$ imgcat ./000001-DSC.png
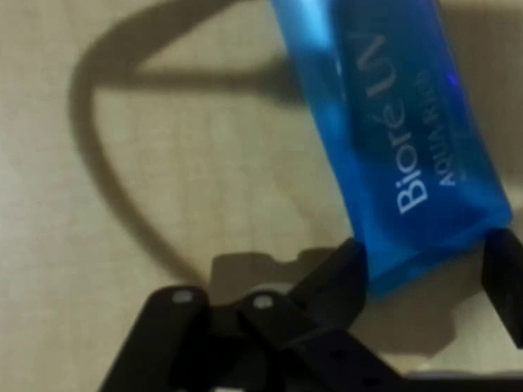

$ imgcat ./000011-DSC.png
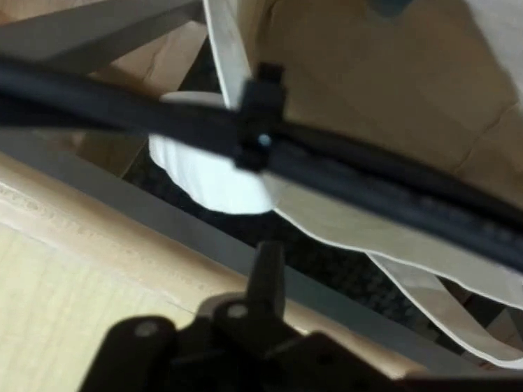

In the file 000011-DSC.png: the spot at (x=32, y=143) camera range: 32 centimetres
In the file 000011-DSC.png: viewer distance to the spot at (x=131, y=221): 32 centimetres
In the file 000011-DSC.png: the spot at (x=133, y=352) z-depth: 10 centimetres
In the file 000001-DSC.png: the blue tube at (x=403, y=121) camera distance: 13 centimetres
